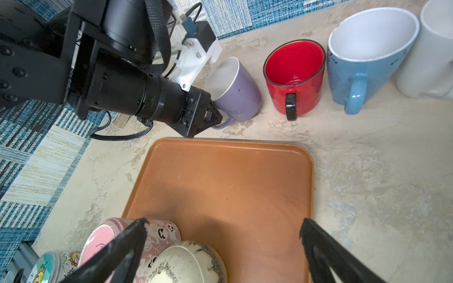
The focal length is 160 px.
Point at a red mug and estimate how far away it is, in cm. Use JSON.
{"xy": [293, 68], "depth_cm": 29.2}
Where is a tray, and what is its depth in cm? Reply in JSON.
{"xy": [233, 191], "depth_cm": 28.5}
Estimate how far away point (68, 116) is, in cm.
61.0
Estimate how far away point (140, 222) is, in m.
0.090
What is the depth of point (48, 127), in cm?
56.5
